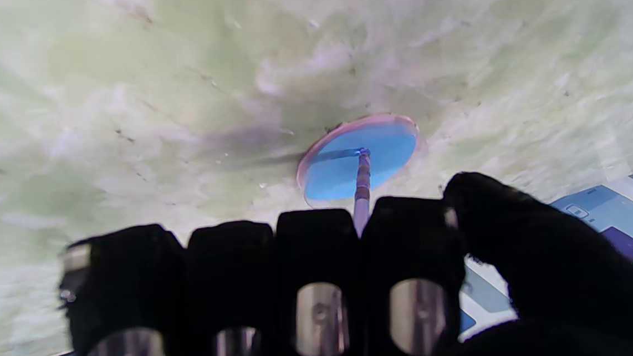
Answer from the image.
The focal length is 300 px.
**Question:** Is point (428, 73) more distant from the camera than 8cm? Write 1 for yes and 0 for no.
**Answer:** 1

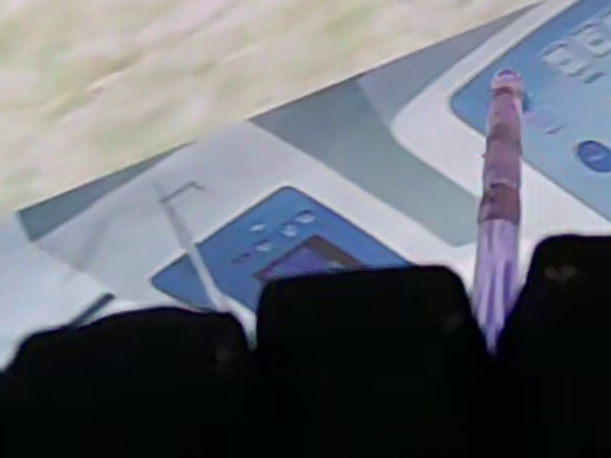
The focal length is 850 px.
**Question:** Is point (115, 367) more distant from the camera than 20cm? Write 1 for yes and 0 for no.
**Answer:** 0

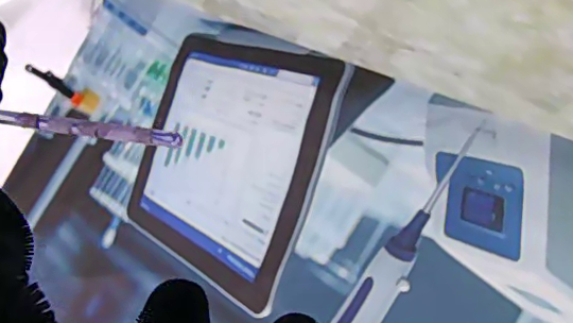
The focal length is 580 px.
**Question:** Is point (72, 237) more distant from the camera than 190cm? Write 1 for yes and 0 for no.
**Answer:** 0

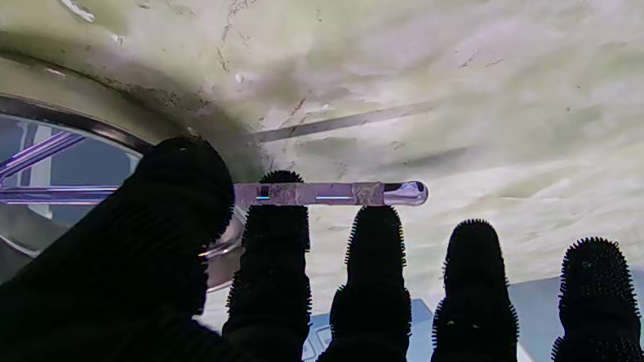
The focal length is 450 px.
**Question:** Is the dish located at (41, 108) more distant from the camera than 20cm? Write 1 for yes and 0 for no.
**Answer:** 0

